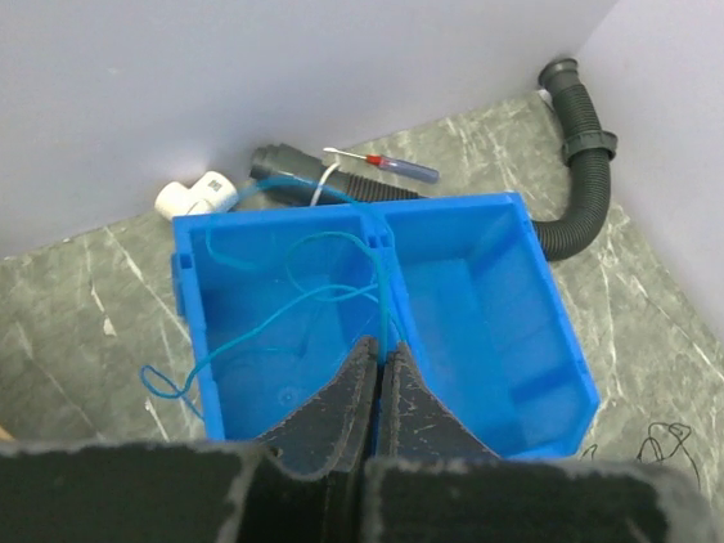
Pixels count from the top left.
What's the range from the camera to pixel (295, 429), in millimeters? 87 millimeters from the camera.
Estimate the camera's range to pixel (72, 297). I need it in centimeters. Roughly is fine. Roughly 48 centimeters from the viewpoint.
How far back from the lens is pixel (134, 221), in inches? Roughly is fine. Around 21 inches.
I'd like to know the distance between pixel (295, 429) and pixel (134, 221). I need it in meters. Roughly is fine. Just about 0.48 meters.
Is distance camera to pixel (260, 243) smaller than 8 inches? nope
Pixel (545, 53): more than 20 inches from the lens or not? yep
